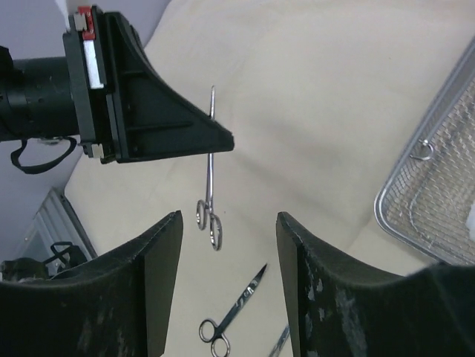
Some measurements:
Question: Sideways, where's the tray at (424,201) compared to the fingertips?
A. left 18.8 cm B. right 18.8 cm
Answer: B. right 18.8 cm

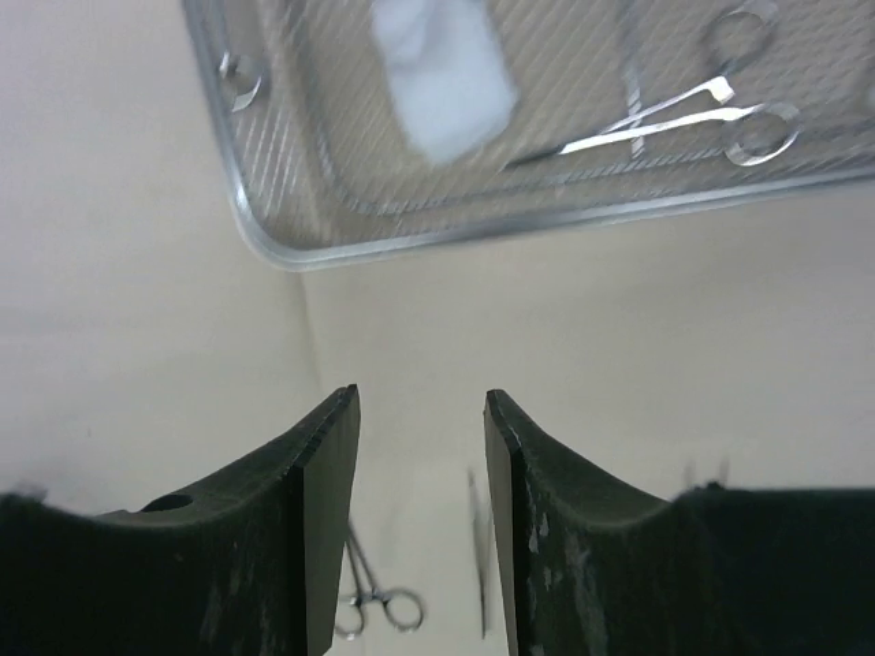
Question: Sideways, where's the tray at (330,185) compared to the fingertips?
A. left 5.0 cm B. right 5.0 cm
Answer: A. left 5.0 cm

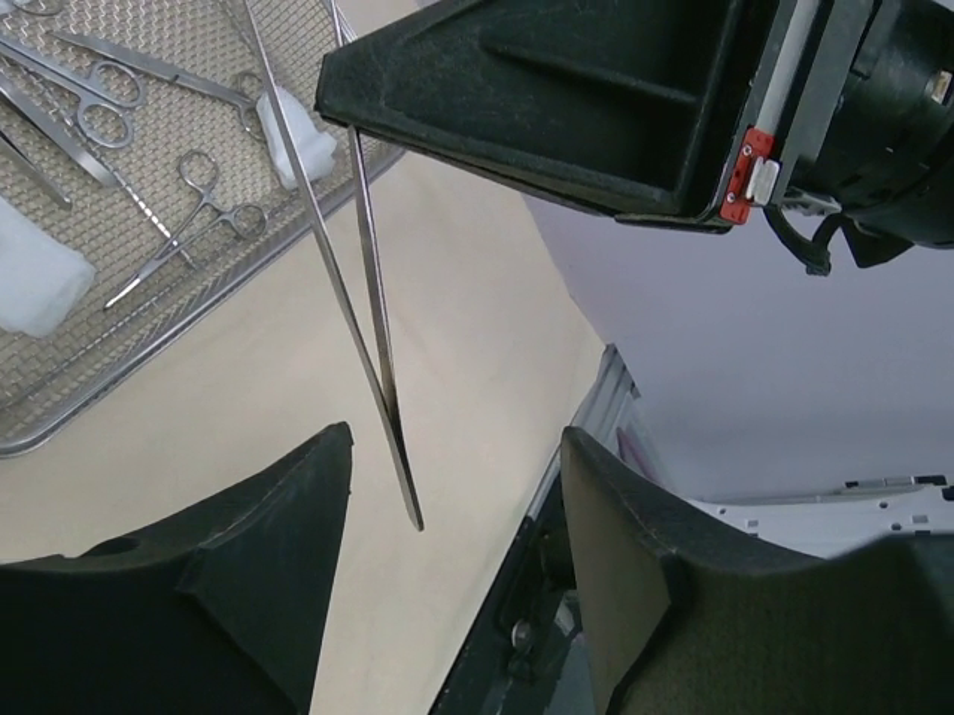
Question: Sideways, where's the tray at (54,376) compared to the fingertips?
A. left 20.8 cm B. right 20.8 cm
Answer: A. left 20.8 cm

